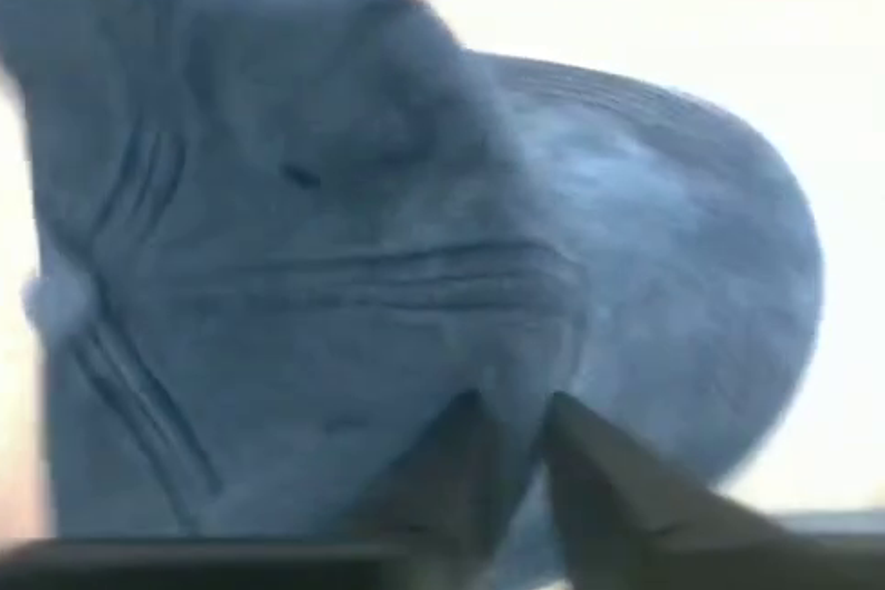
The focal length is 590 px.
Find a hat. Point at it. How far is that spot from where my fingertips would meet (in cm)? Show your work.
Where the fingertips would meet: pixel (520, 416), depth ≈ 10.9 cm
Hat: pixel (377, 219), depth ≈ 13.5 cm
Ahead = object depth − fingertip depth = 13.5 − 10.9 = 2.6 cm
Right of the fingertips ≈ -3.0 cm
Down from the fingertips ≈ -4.1 cm
Total distance = √(ahead² + right² + down²) = √(2.6² + (-3.0)² + (-4.1)²) = 5.7 cm
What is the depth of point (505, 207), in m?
0.134
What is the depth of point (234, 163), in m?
0.139
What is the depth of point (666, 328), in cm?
14.4
